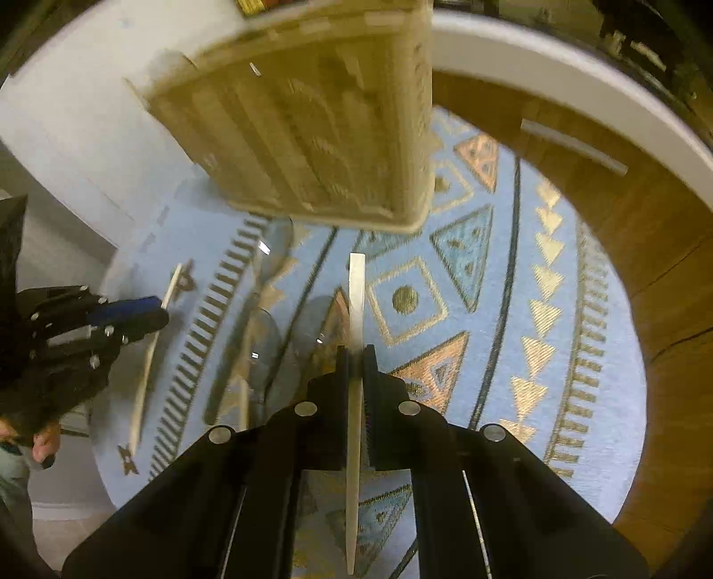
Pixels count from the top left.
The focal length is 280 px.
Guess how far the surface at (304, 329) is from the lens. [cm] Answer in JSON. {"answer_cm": 18}
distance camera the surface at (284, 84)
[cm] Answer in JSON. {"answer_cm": 10}
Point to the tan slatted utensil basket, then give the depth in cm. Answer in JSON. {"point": [312, 134], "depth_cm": 13}
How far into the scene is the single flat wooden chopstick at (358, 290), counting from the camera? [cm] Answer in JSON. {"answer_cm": 13}
